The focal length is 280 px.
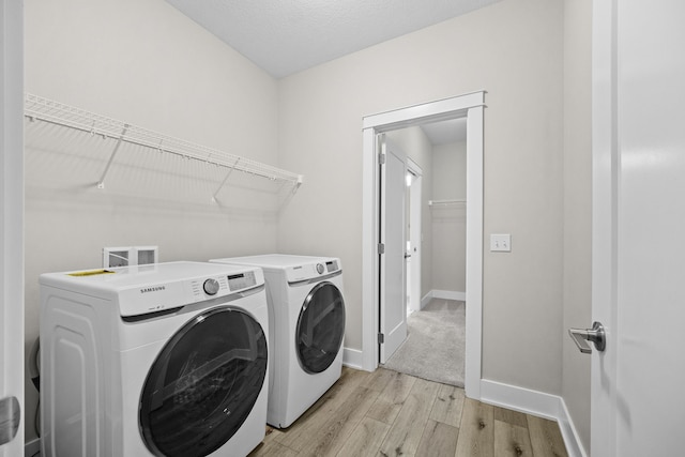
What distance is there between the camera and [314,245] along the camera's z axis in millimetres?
2461

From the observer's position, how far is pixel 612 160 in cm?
57

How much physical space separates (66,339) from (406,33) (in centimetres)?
264

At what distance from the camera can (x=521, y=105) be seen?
5.62 feet

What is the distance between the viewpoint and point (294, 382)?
157 centimetres

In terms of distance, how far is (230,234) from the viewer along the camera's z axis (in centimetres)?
220

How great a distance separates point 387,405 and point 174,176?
205cm

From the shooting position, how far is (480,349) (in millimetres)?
1803

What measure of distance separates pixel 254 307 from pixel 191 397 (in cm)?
40

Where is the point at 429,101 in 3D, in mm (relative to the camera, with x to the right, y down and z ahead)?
(633, -925, 1999)

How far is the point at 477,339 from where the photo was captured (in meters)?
1.81

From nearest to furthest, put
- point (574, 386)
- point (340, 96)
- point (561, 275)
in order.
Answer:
point (574, 386)
point (561, 275)
point (340, 96)

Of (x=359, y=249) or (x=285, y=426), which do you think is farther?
(x=359, y=249)

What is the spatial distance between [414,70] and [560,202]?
4.42ft

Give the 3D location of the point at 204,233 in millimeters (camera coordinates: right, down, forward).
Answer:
(-1005, 39, 2012)

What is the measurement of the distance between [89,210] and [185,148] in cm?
66

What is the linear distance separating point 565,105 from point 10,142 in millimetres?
2170

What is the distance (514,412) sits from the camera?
1.69 metres

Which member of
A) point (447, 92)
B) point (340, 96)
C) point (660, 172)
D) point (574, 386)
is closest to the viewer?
point (660, 172)

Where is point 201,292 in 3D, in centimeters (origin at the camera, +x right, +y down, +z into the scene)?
(-56, 25, 109)

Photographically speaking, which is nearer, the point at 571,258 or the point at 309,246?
the point at 571,258

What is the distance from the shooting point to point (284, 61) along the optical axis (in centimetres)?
241

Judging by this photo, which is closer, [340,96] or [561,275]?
[561,275]
